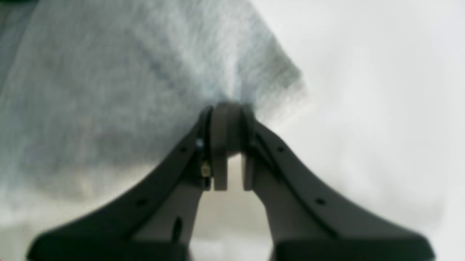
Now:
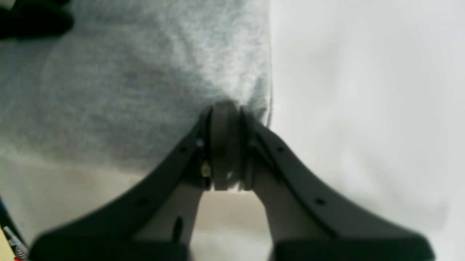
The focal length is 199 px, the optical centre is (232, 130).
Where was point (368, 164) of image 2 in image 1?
hidden
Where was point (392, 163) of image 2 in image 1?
hidden
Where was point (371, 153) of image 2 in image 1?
hidden
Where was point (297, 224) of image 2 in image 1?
on the gripper
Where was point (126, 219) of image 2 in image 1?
on the gripper
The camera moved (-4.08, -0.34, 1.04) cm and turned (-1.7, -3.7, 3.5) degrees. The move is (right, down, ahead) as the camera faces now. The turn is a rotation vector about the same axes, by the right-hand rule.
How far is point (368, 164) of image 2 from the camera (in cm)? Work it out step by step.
Match in image 1: hidden, so can't triangulate
Depth by eye ≈ 11.5 cm
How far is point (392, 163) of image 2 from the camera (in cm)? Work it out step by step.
Match in image 1: hidden, so can't triangulate
Depth by eye ≈ 11.1 cm
